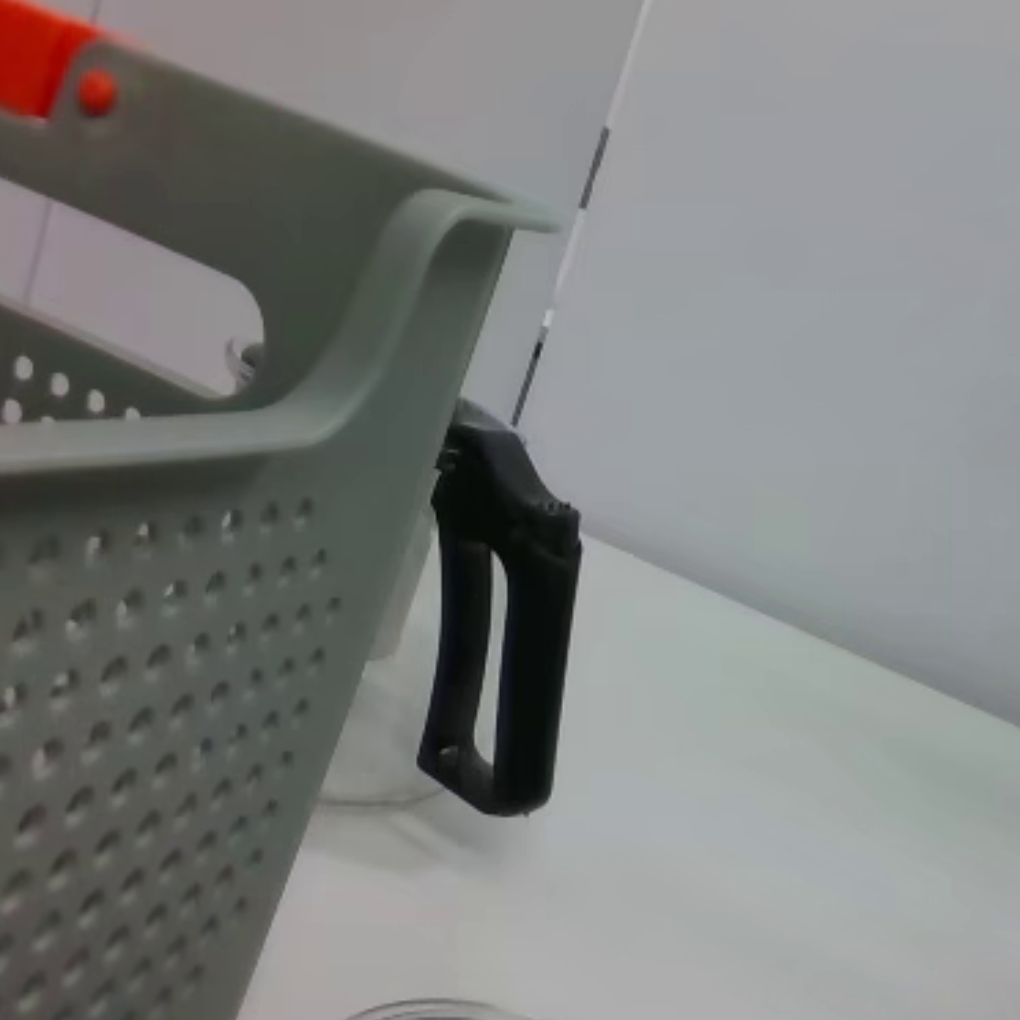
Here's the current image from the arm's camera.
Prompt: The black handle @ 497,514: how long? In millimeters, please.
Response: 110 millimeters

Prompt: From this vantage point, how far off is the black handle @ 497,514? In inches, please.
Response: 18.4 inches

